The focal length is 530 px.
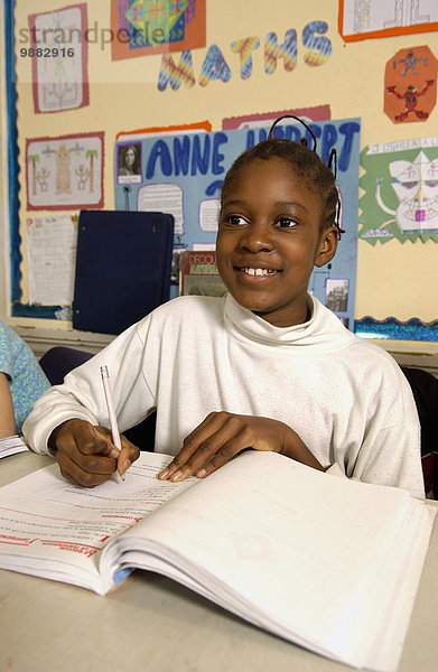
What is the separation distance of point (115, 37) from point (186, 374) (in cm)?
138

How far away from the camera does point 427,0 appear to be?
52.8 inches

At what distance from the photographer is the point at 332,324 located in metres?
0.88

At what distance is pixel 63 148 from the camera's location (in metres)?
1.93

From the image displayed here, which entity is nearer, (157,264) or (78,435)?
(78,435)

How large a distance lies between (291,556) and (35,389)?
3.20 ft

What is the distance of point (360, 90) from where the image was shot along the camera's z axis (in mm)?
1453

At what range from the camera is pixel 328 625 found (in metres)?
0.36

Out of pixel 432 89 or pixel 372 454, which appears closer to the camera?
pixel 372 454

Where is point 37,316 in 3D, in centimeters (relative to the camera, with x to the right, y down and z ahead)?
(-70, -8, 206)

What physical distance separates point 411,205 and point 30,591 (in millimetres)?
1321

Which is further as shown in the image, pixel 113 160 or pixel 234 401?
pixel 113 160

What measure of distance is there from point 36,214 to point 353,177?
120cm

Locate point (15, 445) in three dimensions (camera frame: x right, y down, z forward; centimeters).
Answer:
(-31, 16, 80)

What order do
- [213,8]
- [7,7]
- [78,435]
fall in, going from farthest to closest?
1. [7,7]
2. [213,8]
3. [78,435]

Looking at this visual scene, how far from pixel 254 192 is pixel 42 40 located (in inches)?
61.5

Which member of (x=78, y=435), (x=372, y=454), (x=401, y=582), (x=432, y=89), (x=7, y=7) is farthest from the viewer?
(x=7, y=7)

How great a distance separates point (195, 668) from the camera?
1.13 ft

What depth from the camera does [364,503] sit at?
1.70ft

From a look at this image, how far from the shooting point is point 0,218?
2.05 m

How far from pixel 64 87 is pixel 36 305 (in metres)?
0.80

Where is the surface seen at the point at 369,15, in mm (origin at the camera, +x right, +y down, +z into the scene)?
(399, -853, 1417)

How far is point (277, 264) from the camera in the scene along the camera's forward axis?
83 cm
